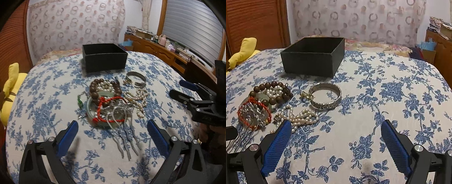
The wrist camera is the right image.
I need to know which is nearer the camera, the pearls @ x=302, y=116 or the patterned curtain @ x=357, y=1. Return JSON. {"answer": "pearls"}
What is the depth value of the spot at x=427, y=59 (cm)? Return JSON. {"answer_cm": 145.4}
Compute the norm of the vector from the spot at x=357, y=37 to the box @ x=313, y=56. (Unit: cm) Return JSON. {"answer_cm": 200.4}
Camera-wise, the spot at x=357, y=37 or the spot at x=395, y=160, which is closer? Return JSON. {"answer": "spot at x=395, y=160"}
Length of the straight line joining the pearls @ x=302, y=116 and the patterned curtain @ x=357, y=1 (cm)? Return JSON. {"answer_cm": 211.3}
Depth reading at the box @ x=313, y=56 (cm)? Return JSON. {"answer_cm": 25.4}
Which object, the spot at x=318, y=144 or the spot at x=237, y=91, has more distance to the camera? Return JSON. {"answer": "spot at x=237, y=91"}
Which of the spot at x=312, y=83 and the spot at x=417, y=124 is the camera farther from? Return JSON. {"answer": "spot at x=312, y=83"}
